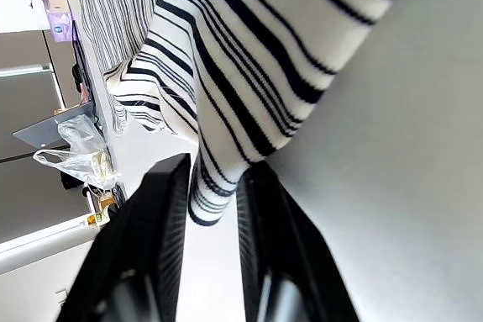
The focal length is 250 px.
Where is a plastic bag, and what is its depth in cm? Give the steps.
Location: (86, 161)
Edges: (72, 175), (93, 125)
Size in pixels = √((93 - 72)² + (175 - 125)²) = 54 px
Physical size ≈ 18.8 cm
Depth = focal length · physical size / size in pixels = 250 · 18.8 / 54 = 87.0 cm
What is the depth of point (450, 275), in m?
0.063
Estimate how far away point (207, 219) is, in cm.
9.6
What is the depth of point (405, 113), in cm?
6.3
